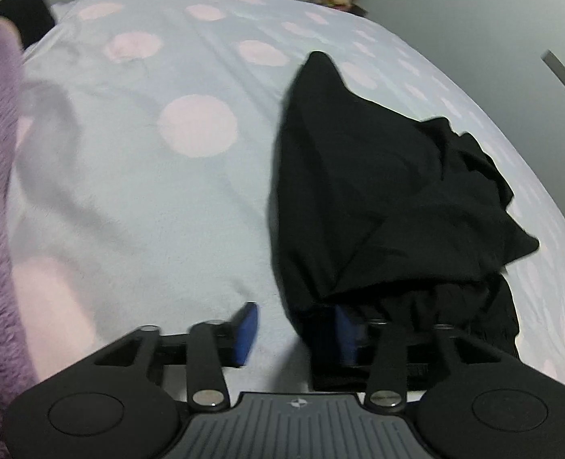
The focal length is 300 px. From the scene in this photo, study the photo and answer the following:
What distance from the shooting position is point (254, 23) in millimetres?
395

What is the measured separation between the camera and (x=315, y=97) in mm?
281

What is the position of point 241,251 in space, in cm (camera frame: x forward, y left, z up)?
(17.8, 2.5, -1.3)

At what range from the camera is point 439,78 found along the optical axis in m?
0.762

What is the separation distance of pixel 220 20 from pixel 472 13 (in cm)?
155.5

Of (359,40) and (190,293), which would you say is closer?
(190,293)

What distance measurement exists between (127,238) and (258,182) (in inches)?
3.99

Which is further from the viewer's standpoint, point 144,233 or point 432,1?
point 432,1

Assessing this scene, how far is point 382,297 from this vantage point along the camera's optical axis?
0.151 m

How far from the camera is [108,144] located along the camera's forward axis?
0.177 metres

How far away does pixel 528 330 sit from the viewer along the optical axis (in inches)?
10.72

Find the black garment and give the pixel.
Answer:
(377,194)

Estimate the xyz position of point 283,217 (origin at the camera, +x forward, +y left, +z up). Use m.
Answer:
(0.193, -0.001, 0.008)

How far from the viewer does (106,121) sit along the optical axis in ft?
0.607

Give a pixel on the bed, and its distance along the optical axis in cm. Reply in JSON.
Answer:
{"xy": [133, 194], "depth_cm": 16.7}

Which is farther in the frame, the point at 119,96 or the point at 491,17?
the point at 491,17

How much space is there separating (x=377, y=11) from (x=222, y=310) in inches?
76.15

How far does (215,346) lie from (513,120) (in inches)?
69.75

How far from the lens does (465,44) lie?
45.41 inches
